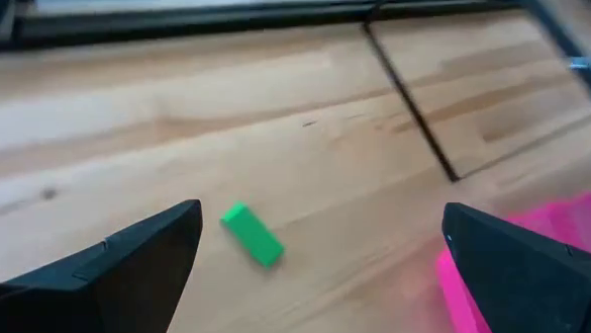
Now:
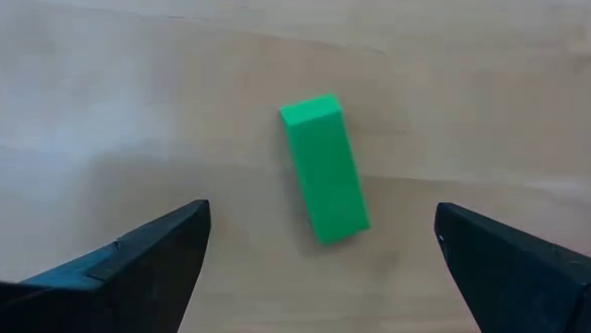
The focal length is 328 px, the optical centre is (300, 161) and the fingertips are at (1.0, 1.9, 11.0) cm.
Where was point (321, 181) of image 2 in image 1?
[252, 237]
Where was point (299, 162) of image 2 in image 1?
[238, 234]
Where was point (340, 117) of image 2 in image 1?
[248, 208]
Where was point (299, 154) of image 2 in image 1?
[236, 230]
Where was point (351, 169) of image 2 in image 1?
[262, 228]
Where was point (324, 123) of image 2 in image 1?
[242, 213]
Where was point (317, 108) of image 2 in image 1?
[236, 209]
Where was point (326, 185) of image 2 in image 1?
[255, 238]
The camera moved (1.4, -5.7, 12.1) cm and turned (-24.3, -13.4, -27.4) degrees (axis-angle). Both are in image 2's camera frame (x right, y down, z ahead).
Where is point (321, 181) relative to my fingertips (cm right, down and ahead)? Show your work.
Same point in image 1: (252, 237)
Lens distortion: small
With the camera's turn undone = (252, 237) rotated by (24.3, 13.4, 27.4) degrees = (331, 88)
Disparity in y = 88 − 181 = -93 px
Pixels from centre = 88 − 161 = -73 px
Depth = (focal length × move down − pixels from centre × move ahead) ÷ disparity = (328 × (-5.7) − (-73) × 12.1) ÷ (-93) = (-1869.6 − (-883.3)) ÷ (-93) = -986.3 ÷ (-93) = 10.6 cm
Right of the camera = (x − centre x) × depth ÷ focal length = (321 − 300) × 10.6 ÷ 328 = 0.7 cm
Down from the camera = (y − centre y) × depth ÷ focal length = (181 − 161) × 10.6 ÷ 328 = 0.6 cm
Offset = (right, down, depth) − fingertips = (0.7, 0.6, 10.6) − (1.0, 1.9, 11.0) = (-0.3, -1.3, -0.4) cm
If I closed now, would that point be between the fingertips? maybe
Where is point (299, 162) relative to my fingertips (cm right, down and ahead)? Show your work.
Same point in image 1: (238, 234)
Lens distortion: small
With the camera's turn undone = (238, 234) rotated by (24.3, 13.4, 27.4) degrees = (320, 79)
Disparity in y = 79 − 162 = -83 px
Pixels from centre = 79 − 161 = -82 px
Depth = (focal length × move down − pixels from centre × move ahead) ÷ disparity = (328 × (-5.7) − (-82) × 12.1) ÷ (-83) = (-1869.6 − (-992.2)) ÷ (-83) = -877.4 ÷ (-83) = 10.6 cm
Right of the camera = (x − centre x) × depth ÷ focal length = (299 − 300) × 10.6 ÷ 328 = 0.0 cm
Down from the camera = (y − centre y) × depth ÷ focal length = (162 − 161) × 10.6 ÷ 328 = 0.0 cm
Offset = (right, down, depth) − fingertips = (0.0, 0.0, 10.6) − (1.0, 1.9, 11.0) = (-1.0, -1.9, -0.4) cm
If I closed now, would that point be between the fingertips? no
